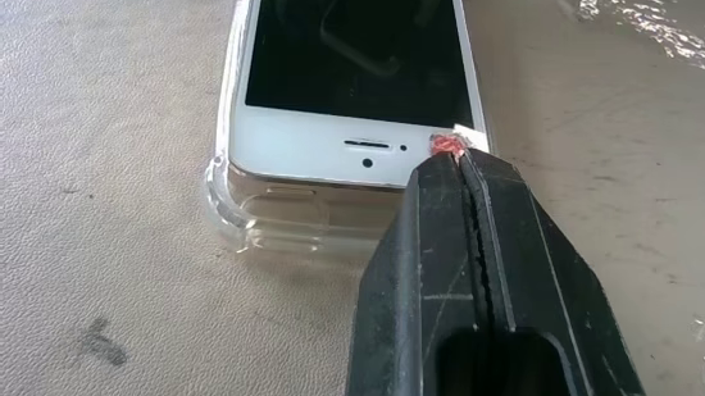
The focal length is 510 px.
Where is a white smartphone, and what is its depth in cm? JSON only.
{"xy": [323, 105], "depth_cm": 11.1}
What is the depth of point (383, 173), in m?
0.103
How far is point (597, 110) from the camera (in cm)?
15.0
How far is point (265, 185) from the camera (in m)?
0.096
